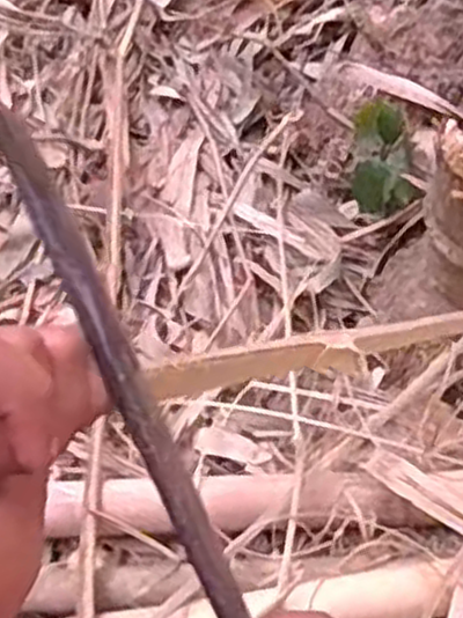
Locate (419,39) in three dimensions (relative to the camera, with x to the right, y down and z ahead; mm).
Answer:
(229, -329, 1026)

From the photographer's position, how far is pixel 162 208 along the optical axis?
1079mm

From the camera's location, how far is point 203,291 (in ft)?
3.31

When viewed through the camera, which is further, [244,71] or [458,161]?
[244,71]

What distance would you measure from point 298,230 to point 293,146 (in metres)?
0.13

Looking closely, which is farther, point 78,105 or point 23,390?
point 78,105

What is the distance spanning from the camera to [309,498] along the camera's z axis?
75.2 centimetres

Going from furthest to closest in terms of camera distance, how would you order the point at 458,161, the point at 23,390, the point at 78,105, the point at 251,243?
the point at 78,105, the point at 251,243, the point at 458,161, the point at 23,390

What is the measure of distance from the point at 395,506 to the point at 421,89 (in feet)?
1.65

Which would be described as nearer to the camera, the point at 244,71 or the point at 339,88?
the point at 339,88

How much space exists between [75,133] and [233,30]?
287mm

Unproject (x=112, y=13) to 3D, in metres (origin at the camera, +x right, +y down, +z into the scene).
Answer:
(-0.174, -0.435, 1.265)

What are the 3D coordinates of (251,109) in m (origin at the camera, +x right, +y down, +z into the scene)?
(0.028, -0.272, 1.166)

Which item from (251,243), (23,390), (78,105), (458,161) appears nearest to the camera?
(23,390)

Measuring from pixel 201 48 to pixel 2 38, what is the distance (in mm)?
292

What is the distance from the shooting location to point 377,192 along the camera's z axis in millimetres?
976

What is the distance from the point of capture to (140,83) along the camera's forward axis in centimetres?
121.3

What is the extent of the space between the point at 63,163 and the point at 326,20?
424 mm

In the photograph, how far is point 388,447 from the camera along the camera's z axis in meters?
0.77

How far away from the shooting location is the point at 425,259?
2.841ft

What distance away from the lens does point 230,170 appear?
110.5cm

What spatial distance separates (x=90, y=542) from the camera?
0.76m

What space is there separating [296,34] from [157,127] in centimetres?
25.3
